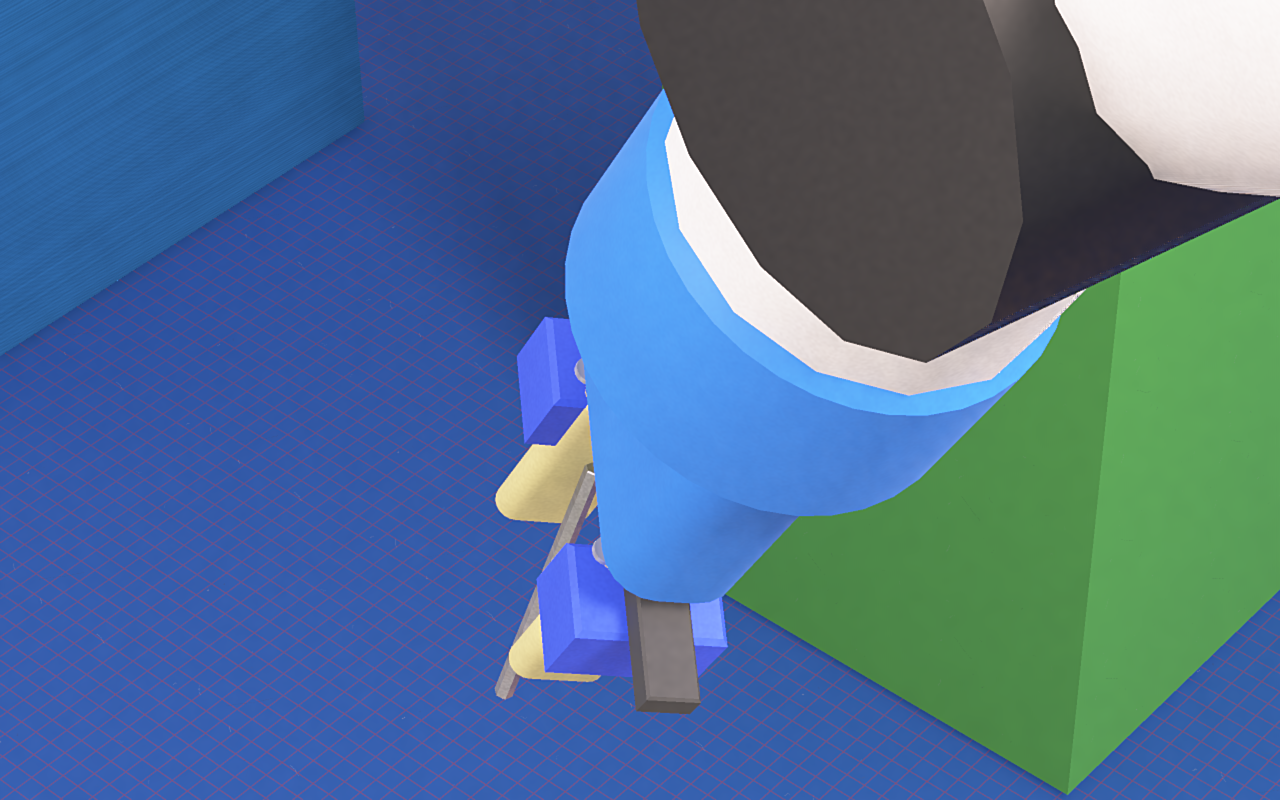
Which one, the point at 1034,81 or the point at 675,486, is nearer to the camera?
the point at 1034,81

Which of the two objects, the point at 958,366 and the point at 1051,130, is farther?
the point at 958,366

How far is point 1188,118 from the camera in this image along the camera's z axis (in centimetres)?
37.6

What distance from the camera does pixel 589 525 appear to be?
6.745ft

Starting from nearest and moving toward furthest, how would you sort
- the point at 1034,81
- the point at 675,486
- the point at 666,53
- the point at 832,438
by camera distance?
the point at 1034,81
the point at 666,53
the point at 832,438
the point at 675,486

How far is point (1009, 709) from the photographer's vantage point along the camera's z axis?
1.87 metres

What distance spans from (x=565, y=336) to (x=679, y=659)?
6.4 centimetres

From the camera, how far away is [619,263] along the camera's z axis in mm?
496

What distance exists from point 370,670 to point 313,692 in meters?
0.04

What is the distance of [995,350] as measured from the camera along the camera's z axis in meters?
0.48

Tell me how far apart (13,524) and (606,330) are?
5.281 feet

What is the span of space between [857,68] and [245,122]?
188.8 cm

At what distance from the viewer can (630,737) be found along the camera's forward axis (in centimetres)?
192.0

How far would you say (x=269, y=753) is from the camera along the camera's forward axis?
191.4cm

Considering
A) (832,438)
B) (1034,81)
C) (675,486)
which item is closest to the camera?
(1034,81)

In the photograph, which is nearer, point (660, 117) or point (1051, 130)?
point (1051, 130)

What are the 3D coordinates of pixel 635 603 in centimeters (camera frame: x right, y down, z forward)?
(-0.1, 3.4, 55.8)

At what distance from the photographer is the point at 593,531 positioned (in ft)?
6.73

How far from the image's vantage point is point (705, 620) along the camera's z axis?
567 mm

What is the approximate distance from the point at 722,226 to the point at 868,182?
0.06m

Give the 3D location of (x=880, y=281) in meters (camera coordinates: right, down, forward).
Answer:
(0.031, -0.015, 0.427)

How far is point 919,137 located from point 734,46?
0.04 meters

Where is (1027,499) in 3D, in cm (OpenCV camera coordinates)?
(20.5, 5.3, 176.8)
